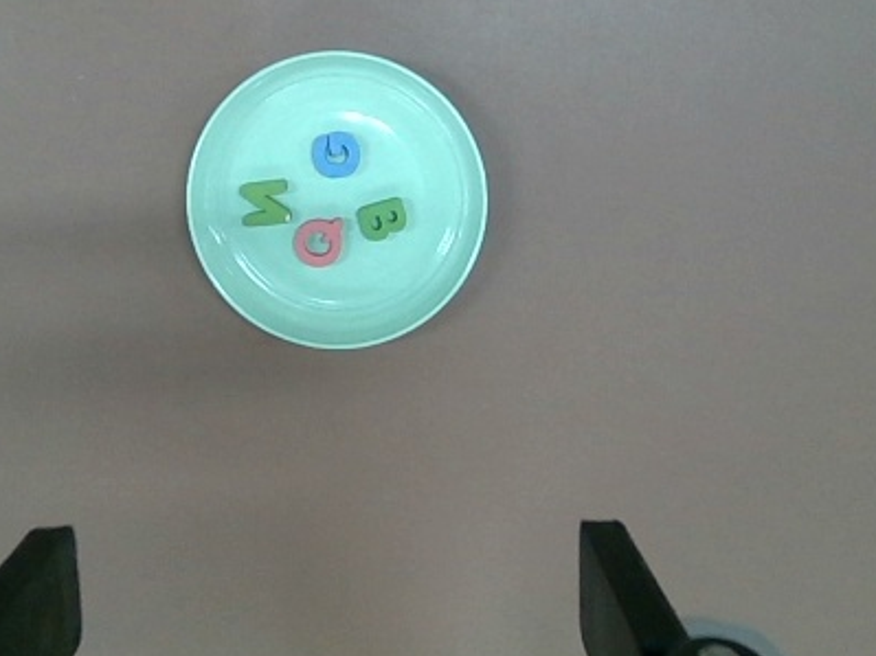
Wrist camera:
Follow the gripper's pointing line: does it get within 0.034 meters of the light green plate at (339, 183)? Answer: No
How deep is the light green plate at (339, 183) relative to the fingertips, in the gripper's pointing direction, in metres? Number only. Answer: 0.426
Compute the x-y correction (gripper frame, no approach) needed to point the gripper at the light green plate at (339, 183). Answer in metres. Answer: left: 0.016; up: 0.042
